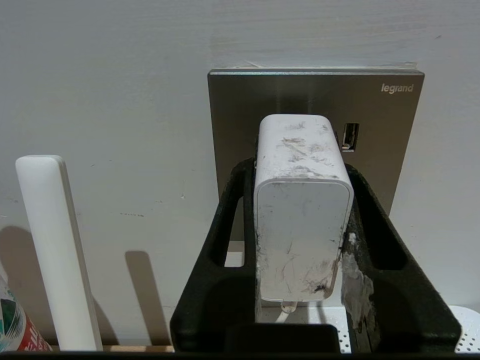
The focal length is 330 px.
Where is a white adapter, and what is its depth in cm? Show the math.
Position in the image: (303, 190)
Opposite edges: (254, 208), (350, 208)
Apparent span = 350 - 254 = 96 px
Physical span ≈ 3.0 cm
Depth = focal length × physical span / apparent span = 330 × 3.0 / 96 = 10.3 cm
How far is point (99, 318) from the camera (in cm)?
21.7
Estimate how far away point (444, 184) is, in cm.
16.2
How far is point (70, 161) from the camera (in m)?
0.16
